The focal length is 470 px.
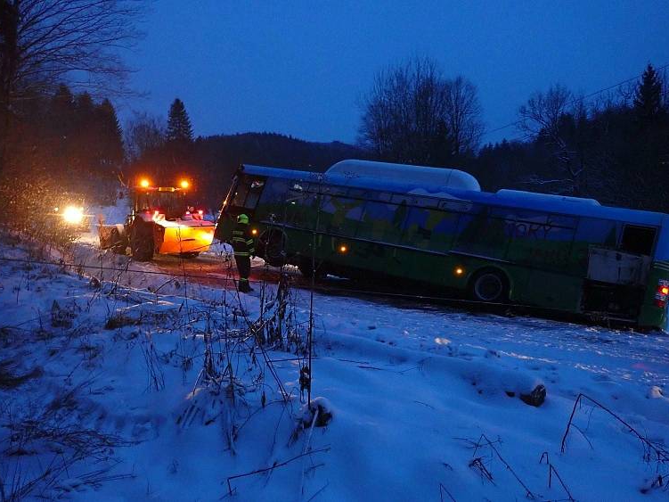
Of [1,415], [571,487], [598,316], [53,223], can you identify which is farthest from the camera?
[53,223]

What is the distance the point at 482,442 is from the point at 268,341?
263 centimetres

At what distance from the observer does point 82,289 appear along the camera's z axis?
769cm

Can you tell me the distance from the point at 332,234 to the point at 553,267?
217 inches

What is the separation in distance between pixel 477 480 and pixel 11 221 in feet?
46.2

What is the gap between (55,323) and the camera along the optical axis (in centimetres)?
594

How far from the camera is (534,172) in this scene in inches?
1626

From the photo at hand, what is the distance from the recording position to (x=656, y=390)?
15.5 ft

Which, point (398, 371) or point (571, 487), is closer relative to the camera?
point (571, 487)

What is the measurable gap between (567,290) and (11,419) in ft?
34.0

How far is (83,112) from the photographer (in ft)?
202

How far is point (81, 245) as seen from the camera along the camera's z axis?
588 inches

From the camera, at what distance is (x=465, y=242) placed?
11411mm

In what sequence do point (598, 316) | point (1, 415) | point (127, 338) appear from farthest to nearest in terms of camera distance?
point (598, 316) > point (127, 338) > point (1, 415)

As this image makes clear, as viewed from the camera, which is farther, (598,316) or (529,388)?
(598,316)

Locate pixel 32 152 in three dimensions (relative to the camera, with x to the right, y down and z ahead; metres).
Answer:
(-9.41, -3.05, 14.45)

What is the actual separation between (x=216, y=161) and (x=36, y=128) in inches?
2357

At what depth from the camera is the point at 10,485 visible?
3.00 meters

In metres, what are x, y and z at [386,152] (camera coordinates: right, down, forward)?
(3.97, -7.53, 35.88)

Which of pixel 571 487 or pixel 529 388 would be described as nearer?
pixel 571 487

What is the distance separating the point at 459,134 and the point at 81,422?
36.8 m

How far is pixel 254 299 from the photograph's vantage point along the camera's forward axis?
9003 millimetres

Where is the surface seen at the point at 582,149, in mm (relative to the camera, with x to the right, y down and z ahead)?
(18649, -7647, 35287)
